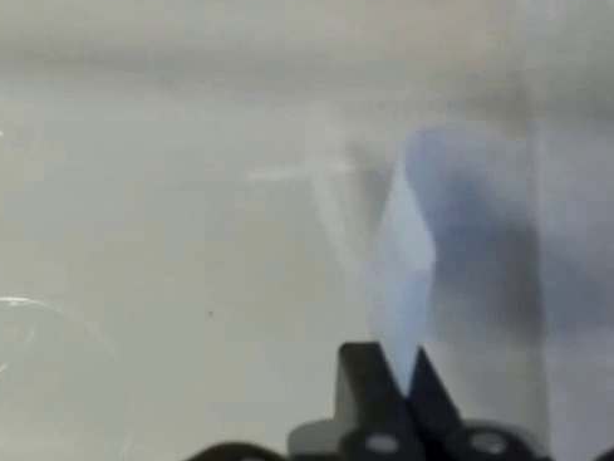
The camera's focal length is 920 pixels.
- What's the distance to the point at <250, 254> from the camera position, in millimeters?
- 220 mm
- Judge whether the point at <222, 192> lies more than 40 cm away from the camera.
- nope
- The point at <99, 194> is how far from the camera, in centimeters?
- 23.1 cm
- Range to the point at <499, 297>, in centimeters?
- 19.7 cm
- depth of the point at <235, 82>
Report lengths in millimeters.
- 198 mm
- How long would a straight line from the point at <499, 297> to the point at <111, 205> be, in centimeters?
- 9.8 cm
